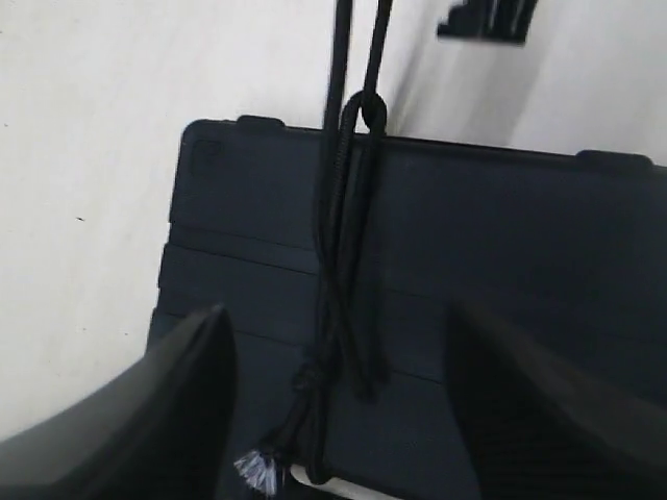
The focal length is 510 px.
Q1. What's the spacing between the jaw tips and the tuft?
A1. about 0.162 m

